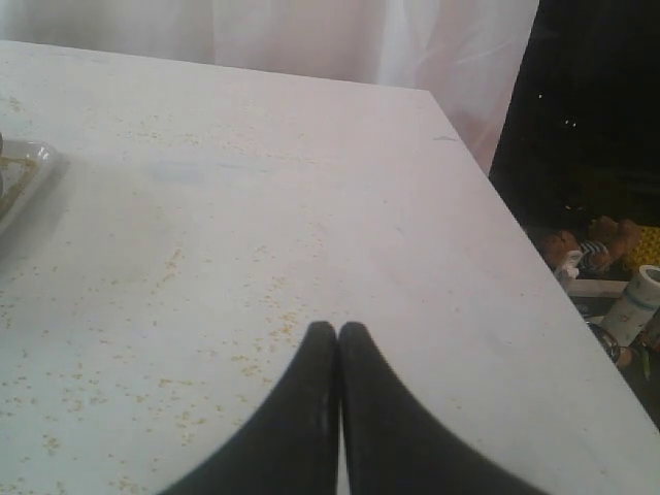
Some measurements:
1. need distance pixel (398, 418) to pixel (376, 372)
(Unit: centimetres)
~1.5 cm
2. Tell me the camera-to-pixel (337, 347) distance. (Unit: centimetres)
~10.2 cm
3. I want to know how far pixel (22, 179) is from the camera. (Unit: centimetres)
~40.6 cm
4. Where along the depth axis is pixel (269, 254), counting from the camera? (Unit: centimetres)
~39.1 cm
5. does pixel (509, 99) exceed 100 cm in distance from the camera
no
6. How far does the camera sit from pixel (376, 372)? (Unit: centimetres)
~9.1 cm
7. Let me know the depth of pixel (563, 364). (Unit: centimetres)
~34.8 cm
